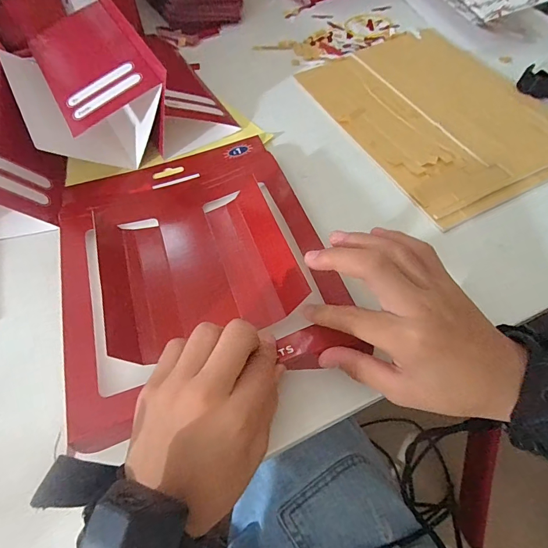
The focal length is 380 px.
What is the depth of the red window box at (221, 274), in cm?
29.7
